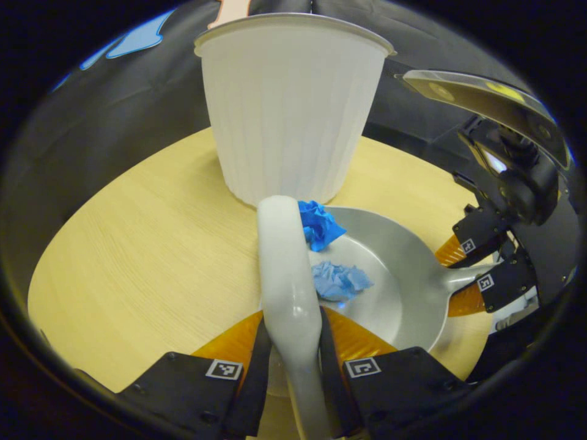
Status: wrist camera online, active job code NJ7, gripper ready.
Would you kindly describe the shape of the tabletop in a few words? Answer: Round, with a curved edge
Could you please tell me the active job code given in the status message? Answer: NJ7
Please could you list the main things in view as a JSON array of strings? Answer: ["white bin", "grey pan with a handle", "crumpled blue pieces", "white handled object", "table", "black and orange grippers"]
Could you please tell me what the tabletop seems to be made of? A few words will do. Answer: Light wood or wood-effect material
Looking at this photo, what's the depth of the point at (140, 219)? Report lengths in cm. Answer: 29.6 cm.
